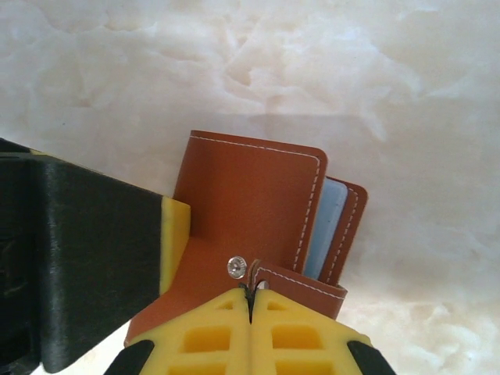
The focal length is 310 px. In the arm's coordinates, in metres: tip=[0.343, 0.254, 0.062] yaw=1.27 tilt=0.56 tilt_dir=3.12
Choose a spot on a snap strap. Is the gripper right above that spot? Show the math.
Snap strap: at (301, 285)
Spot straight below the gripper: (269, 275)
Offset right in the picture ~ 0.015 m
Offset up in the picture ~ 0.002 m
Picture right, in the arm's axes = (cos(yaw), sin(yaw)) = (cos(1.27), sin(1.27)) = (0.296, 0.955)
Picture up, in the arm's axes = (-sin(yaw), cos(yaw)) = (-0.955, 0.296)
Move = offset right * picture right + offset up * picture up = 0.015 * (0.296, 0.955) + 0.002 * (-0.955, 0.296) = (0.003, 0.015) m
Target = tip + move = (0.343, 0.254) + (0.003, 0.015) = (0.346, 0.269) m
Distance to move = sqrt(0.003**2 + 0.015**2) = 0.015 m
Lined up (within 0.02 m)? 0.015 < 0.02, so yes
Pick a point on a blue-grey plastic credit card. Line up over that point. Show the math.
Blue-grey plastic credit card: at (322, 226)
Spot straight below the gripper: (269, 275)
Offset right in the picture ~ 0.024 m
Offset up in the picture ~ 0.023 m
Picture right, in the arm's axes = (cos(yaw), sin(yaw)) = (cos(1.27), sin(1.27)) = (0.296, 0.955)
Picture up, in the arm's axes = (-sin(yaw), cos(yaw)) = (-0.955, 0.296)
Move = offset right * picture right + offset up * picture up = 0.024 * (0.296, 0.955) + 0.023 * (-0.955, 0.296) = (-0.015, 0.030) m
Target = tip + move = (0.343, 0.254) + (-0.015, 0.030) = (0.328, 0.284) m
Distance to move = sqrt((-0.015)**2 + 0.030**2) = 0.034 m
Lined up already (within 0.02 m)? 0.034 >= 0.02, so no
